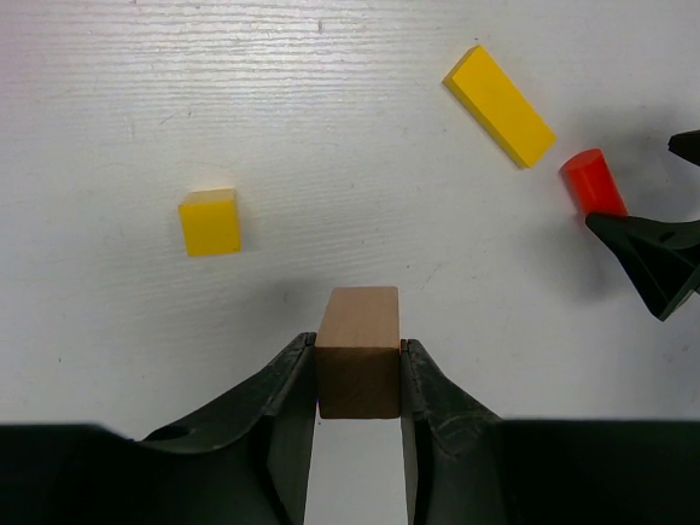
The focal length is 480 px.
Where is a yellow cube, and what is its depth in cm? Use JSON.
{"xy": [208, 211], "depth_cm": 21.7}
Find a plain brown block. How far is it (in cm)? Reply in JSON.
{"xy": [357, 338], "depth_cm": 13.8}
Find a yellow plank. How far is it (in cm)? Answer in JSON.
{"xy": [476, 81], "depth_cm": 26.8}
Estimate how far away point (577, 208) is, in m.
0.324
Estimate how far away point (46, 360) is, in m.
0.266
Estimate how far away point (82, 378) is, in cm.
27.4
